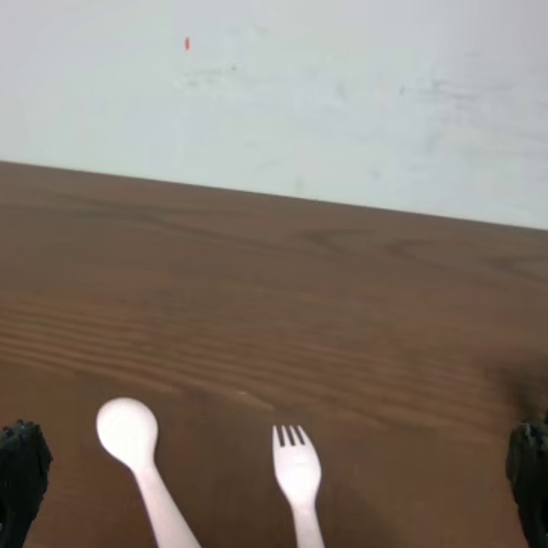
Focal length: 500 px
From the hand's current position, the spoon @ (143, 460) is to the left.
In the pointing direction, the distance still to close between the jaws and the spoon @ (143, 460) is 13.2 centimeters.
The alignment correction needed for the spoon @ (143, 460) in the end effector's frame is 7.3 centimeters left and 14.3 centimeters down.
